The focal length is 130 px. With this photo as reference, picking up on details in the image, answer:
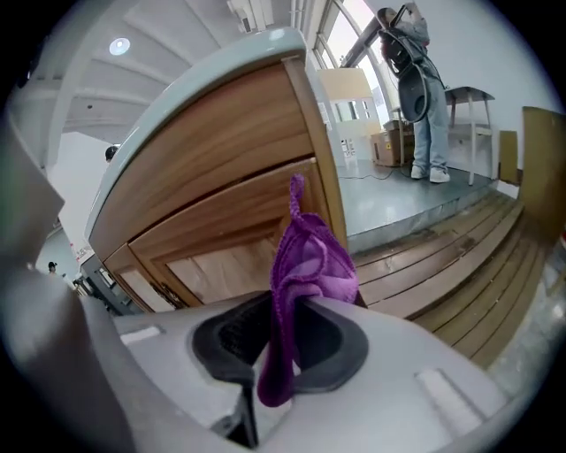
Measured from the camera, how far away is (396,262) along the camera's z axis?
1.622 feet

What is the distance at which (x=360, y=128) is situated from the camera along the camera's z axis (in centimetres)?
210.6

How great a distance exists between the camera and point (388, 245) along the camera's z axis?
59.7cm

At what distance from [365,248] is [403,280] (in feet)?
0.85

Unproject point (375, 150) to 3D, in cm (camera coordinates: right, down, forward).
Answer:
(146.5, -117.5, 173.9)

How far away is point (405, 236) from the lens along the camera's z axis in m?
0.59

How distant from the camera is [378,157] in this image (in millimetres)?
1732

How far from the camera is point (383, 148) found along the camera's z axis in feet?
4.94

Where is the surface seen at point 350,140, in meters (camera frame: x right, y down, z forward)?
(1.342, -1.691, 2.272)

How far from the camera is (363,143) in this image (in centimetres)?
228.5

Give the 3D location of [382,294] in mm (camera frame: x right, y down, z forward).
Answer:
(378, 270, 410)

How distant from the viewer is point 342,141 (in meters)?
2.26

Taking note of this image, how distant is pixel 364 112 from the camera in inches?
78.14
